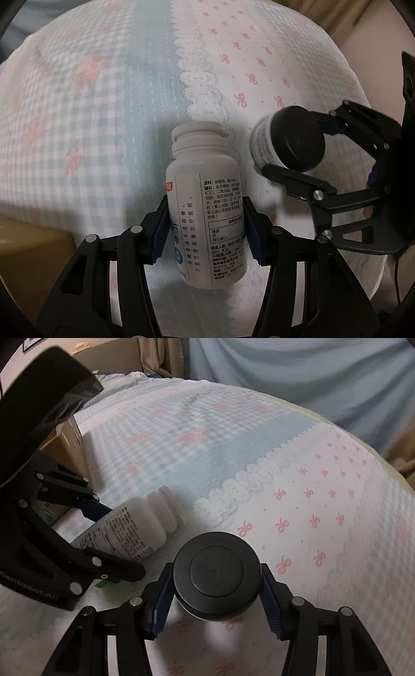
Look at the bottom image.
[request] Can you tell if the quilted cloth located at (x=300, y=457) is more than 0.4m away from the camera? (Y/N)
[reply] N.
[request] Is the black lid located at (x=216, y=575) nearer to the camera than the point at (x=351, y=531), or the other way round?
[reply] The black lid located at (x=216, y=575).
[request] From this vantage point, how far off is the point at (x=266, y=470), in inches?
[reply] 8in.
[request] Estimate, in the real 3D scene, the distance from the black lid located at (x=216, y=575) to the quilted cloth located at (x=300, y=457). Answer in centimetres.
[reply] 20cm.
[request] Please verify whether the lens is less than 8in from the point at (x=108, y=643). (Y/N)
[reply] Y.
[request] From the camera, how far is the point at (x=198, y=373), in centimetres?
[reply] 84cm.
